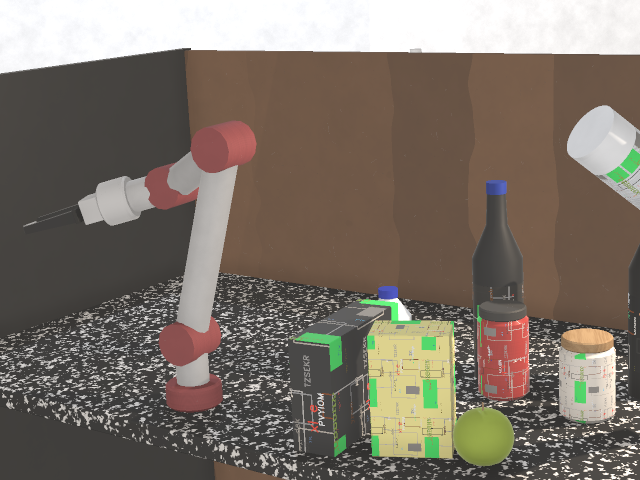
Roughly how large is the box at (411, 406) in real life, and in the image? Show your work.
True size ≈ 17.6 cm
Opposite edges: (411, 321), (411, 457)
Size in the image = 457 − 321 = 136 px
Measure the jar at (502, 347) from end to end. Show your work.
True size ≈ 14.4 cm
Opposite edges: (502, 300), (504, 400)
Size in the image = √((504 − 502)² + (400 − 300)²) = 100 px
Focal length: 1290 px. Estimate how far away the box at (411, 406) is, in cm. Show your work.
Distance from the camera = focal length × true size / size in the image = 1290 × 17.6 / 136 = 166.9 cm
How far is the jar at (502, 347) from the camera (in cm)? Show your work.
Distance from the camera = focal length × true size / size in the image = 1290 × 14.4 / 100 = 185.8 cm
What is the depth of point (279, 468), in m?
1.697
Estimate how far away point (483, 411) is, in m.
1.622
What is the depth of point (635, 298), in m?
1.811
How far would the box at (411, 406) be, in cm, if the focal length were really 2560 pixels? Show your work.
Distance from the camera = focal length × true size / size in the image = 2560 × 17.6 / 136 = 331.3 cm
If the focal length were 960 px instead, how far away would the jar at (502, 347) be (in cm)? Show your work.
Distance from the camera = focal length × true size / size in the image = 960 × 14.4 / 100 = 138.2 cm
